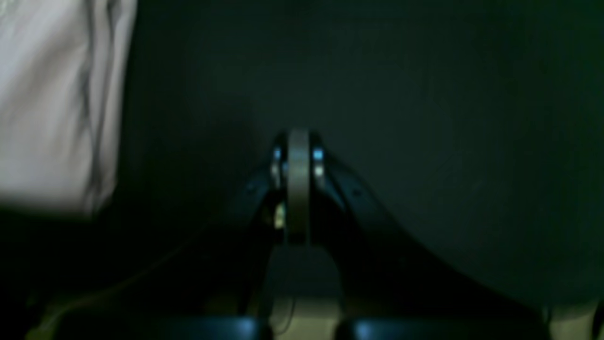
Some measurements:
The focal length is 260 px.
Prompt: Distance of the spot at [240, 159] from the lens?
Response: Somewhere near 21.2 centimeters.

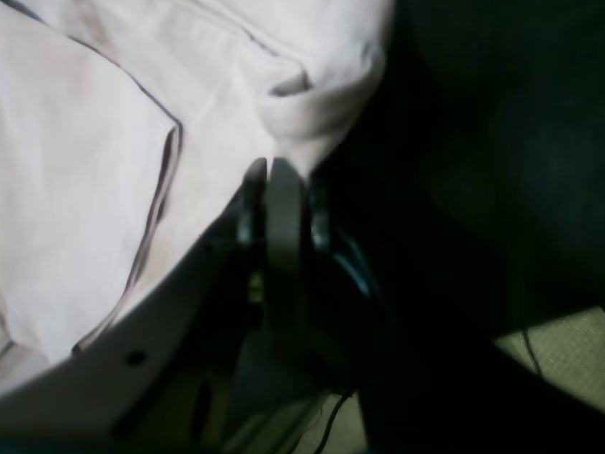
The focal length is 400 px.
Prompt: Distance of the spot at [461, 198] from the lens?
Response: Somewhere near 11.0 centimeters.

